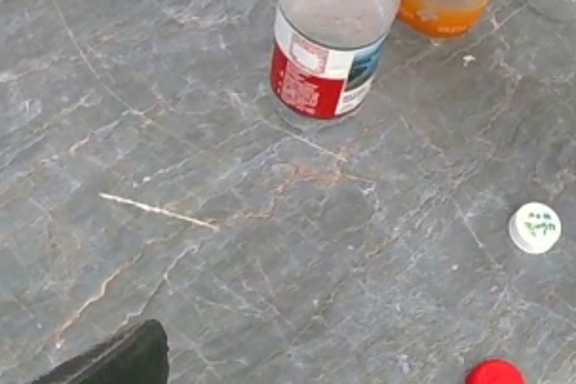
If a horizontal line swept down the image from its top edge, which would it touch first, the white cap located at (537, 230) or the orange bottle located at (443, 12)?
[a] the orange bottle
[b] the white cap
[a] the orange bottle
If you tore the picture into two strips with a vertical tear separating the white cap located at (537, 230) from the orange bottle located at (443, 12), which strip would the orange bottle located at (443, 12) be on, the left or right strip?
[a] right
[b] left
[b] left
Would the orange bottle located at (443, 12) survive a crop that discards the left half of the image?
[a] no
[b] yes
[b] yes
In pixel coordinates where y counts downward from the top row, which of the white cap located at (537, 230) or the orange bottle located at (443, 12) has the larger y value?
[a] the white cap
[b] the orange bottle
[a] the white cap
